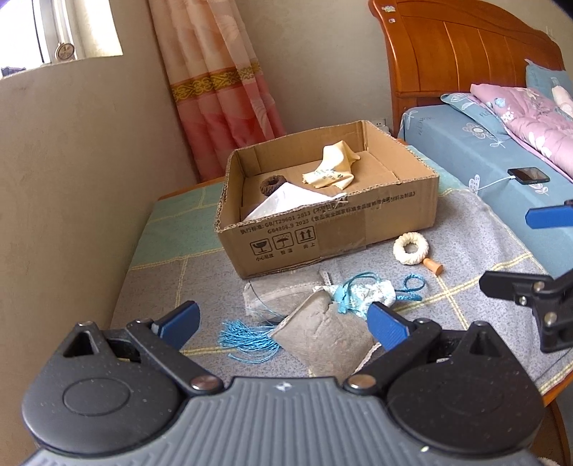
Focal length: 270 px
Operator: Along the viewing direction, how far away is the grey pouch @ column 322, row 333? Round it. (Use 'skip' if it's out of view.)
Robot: 22 cm.
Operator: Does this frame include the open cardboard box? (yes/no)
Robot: Yes.
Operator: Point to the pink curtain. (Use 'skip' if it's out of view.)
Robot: column 218, row 93
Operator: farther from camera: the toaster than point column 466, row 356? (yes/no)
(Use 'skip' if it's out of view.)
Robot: skip
